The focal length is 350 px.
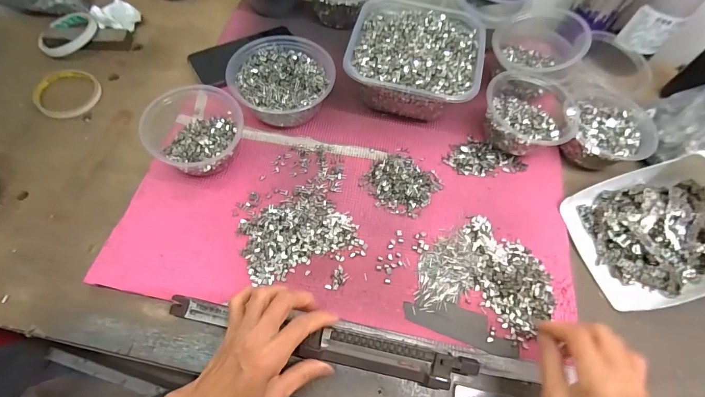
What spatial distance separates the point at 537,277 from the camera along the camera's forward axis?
39.6 cm

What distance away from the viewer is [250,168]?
447mm

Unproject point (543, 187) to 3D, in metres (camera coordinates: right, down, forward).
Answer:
(0.250, -0.015, 0.462)

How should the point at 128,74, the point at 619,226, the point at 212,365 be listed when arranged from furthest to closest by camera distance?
1. the point at 128,74
2. the point at 619,226
3. the point at 212,365

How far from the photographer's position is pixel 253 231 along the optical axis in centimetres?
40.3

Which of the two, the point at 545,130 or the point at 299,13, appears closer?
the point at 545,130

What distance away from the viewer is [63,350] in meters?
0.837

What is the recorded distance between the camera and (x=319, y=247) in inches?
15.83

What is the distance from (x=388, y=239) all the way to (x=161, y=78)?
427 millimetres

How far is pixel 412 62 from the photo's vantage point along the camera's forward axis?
1.444 ft

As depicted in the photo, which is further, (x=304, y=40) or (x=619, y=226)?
(x=304, y=40)

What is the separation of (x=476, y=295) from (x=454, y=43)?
0.332 m

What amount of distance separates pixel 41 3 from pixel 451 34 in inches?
24.73

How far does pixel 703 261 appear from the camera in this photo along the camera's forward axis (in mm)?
413

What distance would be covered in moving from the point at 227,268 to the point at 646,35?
0.667 meters

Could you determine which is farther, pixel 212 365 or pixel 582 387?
pixel 212 365

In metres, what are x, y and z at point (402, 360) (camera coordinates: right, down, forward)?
(0.049, 0.160, 0.348)

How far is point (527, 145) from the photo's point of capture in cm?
44.2

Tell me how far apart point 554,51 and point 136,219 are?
611mm

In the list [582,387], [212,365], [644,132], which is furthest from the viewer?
[644,132]

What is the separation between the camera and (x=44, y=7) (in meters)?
0.550

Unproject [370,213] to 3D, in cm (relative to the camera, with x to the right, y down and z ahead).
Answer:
(2.1, 1.8, 42.9)

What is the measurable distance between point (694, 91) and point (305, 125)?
543 millimetres
